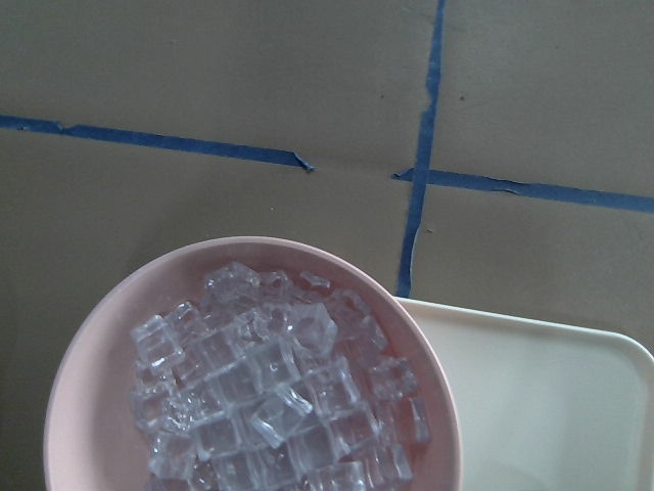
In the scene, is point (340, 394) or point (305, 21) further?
point (305, 21)

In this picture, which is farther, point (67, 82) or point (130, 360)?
point (67, 82)

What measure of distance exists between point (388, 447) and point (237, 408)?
0.087 m

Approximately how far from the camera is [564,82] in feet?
1.067

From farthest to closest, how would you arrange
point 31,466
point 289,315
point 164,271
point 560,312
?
point 31,466, point 560,312, point 289,315, point 164,271

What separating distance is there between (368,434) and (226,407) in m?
0.080

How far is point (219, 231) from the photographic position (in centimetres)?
34.0

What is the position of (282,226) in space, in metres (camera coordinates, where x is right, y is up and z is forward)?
(-0.032, 0.012, 0.336)

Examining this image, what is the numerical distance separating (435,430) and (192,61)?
0.300 metres

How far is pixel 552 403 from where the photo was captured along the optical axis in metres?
0.305

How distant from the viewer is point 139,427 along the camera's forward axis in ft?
0.923

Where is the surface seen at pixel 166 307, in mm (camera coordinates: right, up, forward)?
(-95, -37, 276)

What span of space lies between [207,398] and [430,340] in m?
0.147

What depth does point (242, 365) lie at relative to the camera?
266 mm

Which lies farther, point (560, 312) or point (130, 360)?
point (560, 312)

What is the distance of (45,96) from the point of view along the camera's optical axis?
0.361 metres

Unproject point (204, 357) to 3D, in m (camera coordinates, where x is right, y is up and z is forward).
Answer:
(-0.071, -0.066, 0.273)

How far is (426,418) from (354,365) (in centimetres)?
4.8

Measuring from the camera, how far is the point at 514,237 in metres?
0.320

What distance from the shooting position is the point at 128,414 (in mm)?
283

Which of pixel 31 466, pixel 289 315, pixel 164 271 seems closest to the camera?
pixel 164 271

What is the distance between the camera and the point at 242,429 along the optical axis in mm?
263

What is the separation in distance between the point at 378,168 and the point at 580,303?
0.532ft
